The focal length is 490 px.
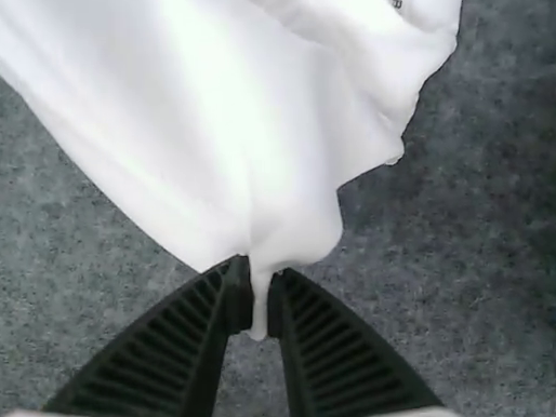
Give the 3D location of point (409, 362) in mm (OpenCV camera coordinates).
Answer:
(55, 64, 204)

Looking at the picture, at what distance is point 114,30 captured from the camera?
138 millimetres

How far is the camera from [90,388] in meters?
0.084

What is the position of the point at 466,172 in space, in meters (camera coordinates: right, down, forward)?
(0.071, -0.014, 0.181)

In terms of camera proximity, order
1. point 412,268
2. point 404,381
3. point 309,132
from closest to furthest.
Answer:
point 404,381, point 309,132, point 412,268

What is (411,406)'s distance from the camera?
0.265 feet

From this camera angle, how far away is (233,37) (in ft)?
0.440

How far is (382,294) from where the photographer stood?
0.635ft

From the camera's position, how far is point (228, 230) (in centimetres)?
15.0

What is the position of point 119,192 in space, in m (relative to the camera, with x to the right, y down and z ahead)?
(-0.050, -0.005, 0.156)

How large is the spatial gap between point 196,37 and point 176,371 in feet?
0.297

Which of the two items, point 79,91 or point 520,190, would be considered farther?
point 520,190

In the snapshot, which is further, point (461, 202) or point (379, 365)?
point (461, 202)

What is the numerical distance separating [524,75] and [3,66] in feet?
0.569

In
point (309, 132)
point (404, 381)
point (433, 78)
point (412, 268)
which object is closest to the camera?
point (404, 381)

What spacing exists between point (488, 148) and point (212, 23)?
0.360 ft

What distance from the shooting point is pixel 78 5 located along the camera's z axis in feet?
0.445

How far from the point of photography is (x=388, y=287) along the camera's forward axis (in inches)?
7.59

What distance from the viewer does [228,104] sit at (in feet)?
0.454

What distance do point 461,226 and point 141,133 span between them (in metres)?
0.122

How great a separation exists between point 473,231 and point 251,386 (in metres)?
0.108

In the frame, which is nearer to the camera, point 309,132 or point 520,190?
point 309,132

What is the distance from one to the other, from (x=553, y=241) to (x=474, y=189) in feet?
0.133
